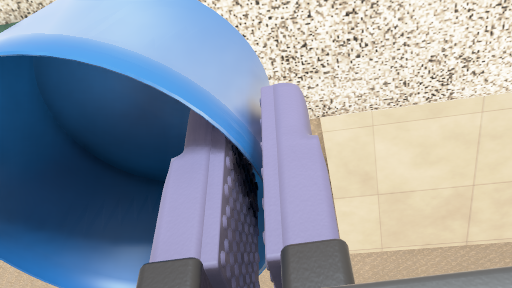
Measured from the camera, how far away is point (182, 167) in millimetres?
101

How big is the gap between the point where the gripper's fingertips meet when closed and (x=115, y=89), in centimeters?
5.9

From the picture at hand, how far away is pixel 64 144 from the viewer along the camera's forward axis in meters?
0.174

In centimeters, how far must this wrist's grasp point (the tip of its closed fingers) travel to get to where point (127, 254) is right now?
7.1

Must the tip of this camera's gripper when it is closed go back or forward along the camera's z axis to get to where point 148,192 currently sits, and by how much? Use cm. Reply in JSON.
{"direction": "forward", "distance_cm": 5.2}

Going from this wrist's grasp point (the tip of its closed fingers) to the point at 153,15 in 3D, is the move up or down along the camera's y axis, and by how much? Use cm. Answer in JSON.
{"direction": "up", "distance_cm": 3.1}

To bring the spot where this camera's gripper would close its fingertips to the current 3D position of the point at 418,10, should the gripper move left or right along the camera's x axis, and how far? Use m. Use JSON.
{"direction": "right", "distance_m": 0.150}

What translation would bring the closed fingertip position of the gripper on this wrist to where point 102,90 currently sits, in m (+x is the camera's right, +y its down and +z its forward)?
(-0.054, -0.018, 0.028)

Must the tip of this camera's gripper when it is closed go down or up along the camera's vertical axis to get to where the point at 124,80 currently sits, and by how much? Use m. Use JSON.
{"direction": "up", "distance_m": 0.021}

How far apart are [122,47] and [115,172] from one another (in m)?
0.097

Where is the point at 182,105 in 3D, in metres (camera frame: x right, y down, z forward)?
(-0.025, -0.013, 0.159)

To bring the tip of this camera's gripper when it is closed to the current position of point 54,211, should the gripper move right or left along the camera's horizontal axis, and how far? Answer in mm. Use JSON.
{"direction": "left", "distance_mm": 72}

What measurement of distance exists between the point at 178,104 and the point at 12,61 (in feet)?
0.173

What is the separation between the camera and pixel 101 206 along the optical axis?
0.174m

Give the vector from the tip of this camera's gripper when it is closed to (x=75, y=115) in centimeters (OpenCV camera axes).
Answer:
(-6.7, -1.0, 3.8)

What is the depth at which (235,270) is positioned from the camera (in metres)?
0.094

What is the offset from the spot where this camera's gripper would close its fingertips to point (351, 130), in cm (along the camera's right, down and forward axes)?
(35.6, -5.0, 158.9)

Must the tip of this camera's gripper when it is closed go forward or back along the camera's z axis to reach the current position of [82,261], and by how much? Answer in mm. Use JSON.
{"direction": "forward", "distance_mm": 29}

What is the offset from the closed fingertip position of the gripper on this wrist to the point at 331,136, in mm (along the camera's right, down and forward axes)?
(285, -28, 1614)

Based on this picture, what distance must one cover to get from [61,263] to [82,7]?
91 mm
